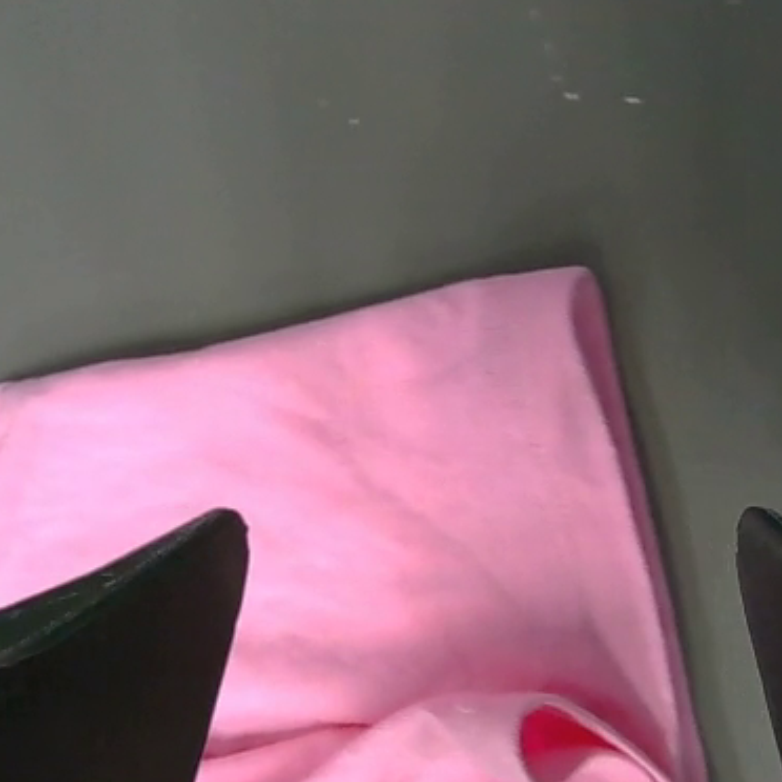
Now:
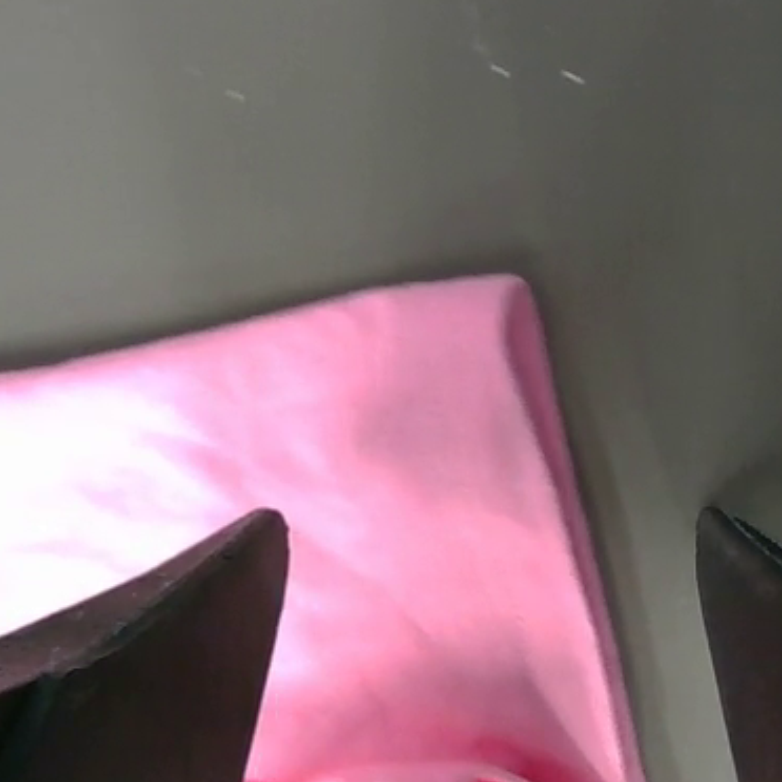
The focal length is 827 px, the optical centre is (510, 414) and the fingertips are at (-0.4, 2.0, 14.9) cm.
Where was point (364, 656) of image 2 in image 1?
[449, 608]
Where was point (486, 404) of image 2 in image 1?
[557, 377]
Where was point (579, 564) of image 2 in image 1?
[637, 522]
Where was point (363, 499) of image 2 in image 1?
[452, 465]
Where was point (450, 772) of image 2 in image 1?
[520, 698]
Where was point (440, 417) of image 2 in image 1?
[518, 389]
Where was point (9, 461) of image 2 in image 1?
[156, 432]
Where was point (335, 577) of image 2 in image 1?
[425, 536]
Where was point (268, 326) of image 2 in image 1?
[375, 314]
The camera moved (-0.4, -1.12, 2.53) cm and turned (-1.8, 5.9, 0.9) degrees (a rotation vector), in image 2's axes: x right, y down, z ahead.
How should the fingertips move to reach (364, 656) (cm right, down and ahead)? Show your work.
Same point in image 1: (449, 608)
Lens distortion: small
Corrected for the turn = (449, 608) rotated by (1.8, -5.9, -0.9) degrees = (366, 585)
Shift in y = 585 - 656 = -71 px
Pixels from centre = 585 - 414 = 171 px
Depth = (focal length × move down - pixels from centre × move ahead) / shift = (827 × (-1.12) - 171 × 2.53) / (-71) = (-926.24 - 432.63) / (-71) = -1358.87 / (-71) = 19.1 cm
Right of the camera = (x - centre x) × depth / focal length = (364 - 510) × 19.1 / 827 = -3.4 cm
Down from the camera = (y - centre y) × depth / focal length = (656 - 414) × 19.1 / 827 = 5.6 cm
From the fingertips = (right, down, depth) - fingertips = (-3.4, 5.6, 19.1) - (-0.4, 2.0, 14.9) = (-3.0, 3.6, 4.2) cm
Between the fingers? no
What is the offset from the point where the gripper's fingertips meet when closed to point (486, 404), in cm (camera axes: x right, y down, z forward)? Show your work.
Same point in image 1: (557, 377)
Lens distortion: small
Corrected for the turn = (557, 377) rotated by (1.8, -5.9, -0.9) degrees = (471, 351)
Shift in y = 351 - 404 = -53 px
Pixels from centre = 351 - 414 = -63 px
Depth = (focal length × move down - pixels from centre × move ahead) / shift = (827 × (-1.12) - (-63) × 2.53) / (-53) = (-926.24 - (-159.39)) / (-53) = -766.85 / (-53) = 14.5 cm
Right of the camera = (x - centre x) × depth / focal length = (486 - 510) × 14.5 / 827 = -0.4 cm
Down from the camera = (y - centre y) × depth / focal length = (404 - 414) × 14.5 / 827 = -0.2 cm
From the fingertips = (right, down, depth) - fingertips = (-0.4, -0.2, 14.5) - (-0.4, 2.0, 14.9) = (0.0, -2.2, -0.4) cm
Between the fingers? maybe
